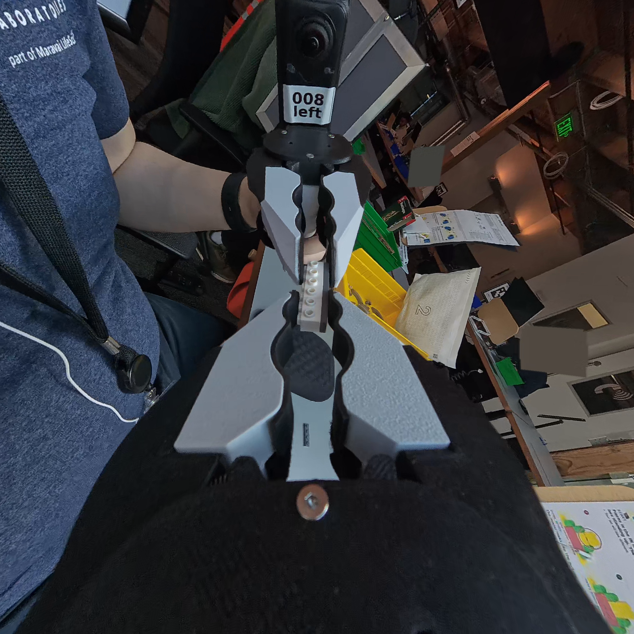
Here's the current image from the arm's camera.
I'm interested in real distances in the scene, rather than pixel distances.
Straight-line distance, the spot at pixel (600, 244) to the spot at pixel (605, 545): 6578 mm.
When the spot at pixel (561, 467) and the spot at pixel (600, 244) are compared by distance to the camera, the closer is the spot at pixel (561, 467).
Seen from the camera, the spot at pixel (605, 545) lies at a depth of 466 mm.
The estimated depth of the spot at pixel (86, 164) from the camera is 182 mm.
